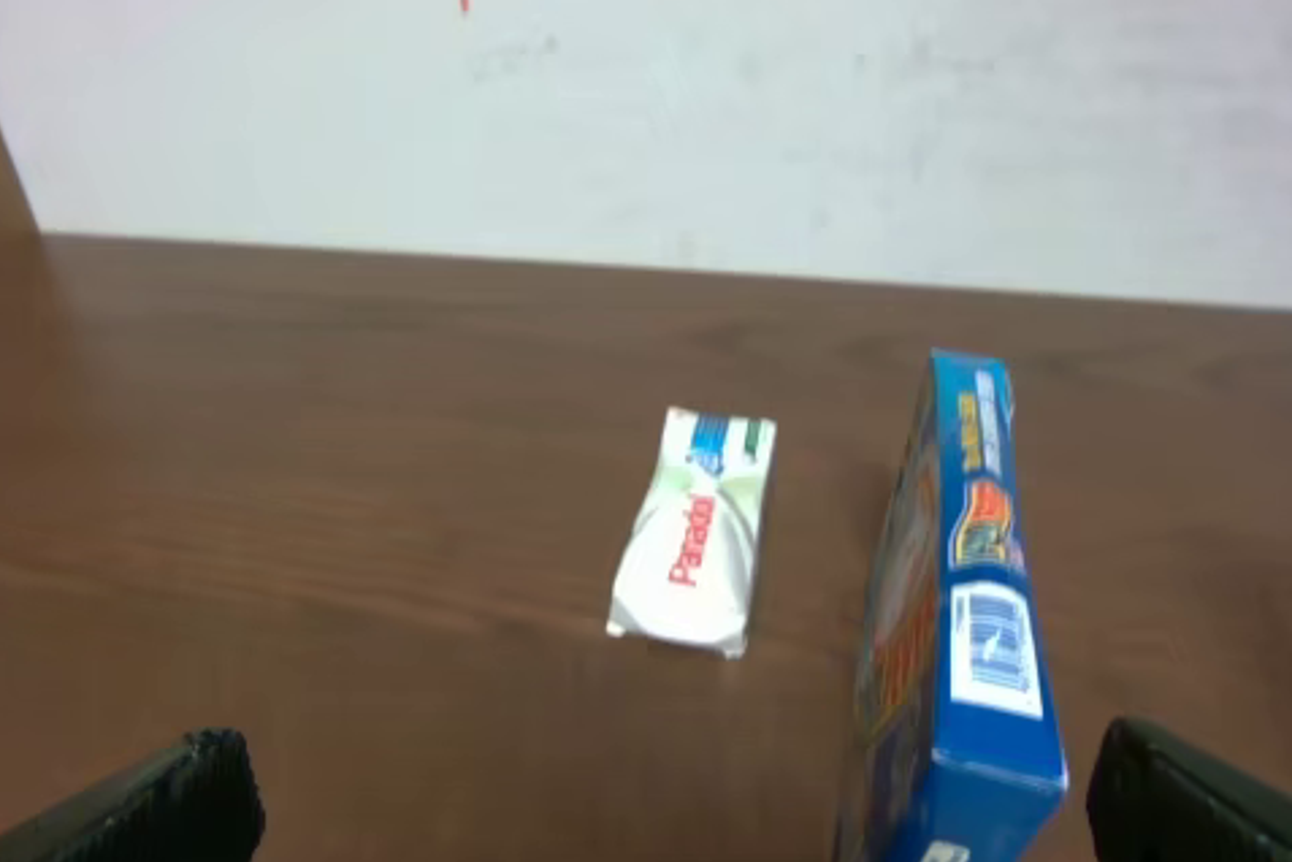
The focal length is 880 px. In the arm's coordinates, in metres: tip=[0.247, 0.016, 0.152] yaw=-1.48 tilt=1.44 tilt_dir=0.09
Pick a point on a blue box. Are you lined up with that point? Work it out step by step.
Blue box: pixel (957, 768)
Where the gripper would land if lowered vertically: below the picture
Error right in the picture ≈ 0.060 m
Error up in the picture ≈ 0.045 m
Picture right, in the arm's axes = (cos(yaw), sin(yaw)) = (cos(-1.48), sin(-1.48)) = (0.091, -0.996)
Picture up, in the arm's axes = (-sin(yaw), cos(yaw)) = (0.996, 0.091)
Move = error right × picture right + error up × picture up = 0.060 × (0.091, -0.996) + 0.045 × (0.996, 0.091) = (0.050, -0.056) m
Goal = tip + move = (0.247, 0.016) + (0.050, -0.056) = (0.297, -0.040) m
Length of the move = √(0.050² + (-0.056)²) = 0.075 m
Lined up (within 0.02 m)? 0.075 ≥ 0.02, so no
